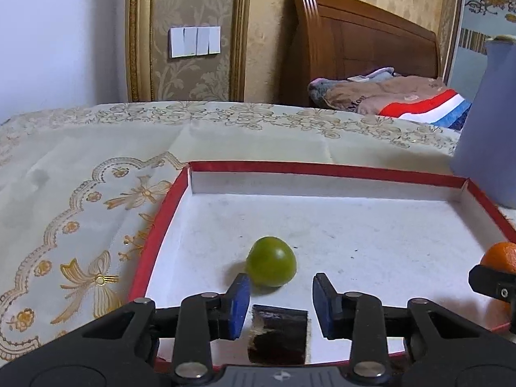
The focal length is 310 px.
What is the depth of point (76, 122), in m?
0.450
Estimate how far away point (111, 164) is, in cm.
33.6
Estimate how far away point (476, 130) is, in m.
0.361
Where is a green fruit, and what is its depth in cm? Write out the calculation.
Position in the image: (271, 266)
Endpoints: (271, 236), (271, 287)
Span in the image = 287 - 236 = 51 px
Actual span ≈ 3.4 cm
Distance = focal length * actual span / span in the image = 310 * 3.4 / 51 = 20.7 cm
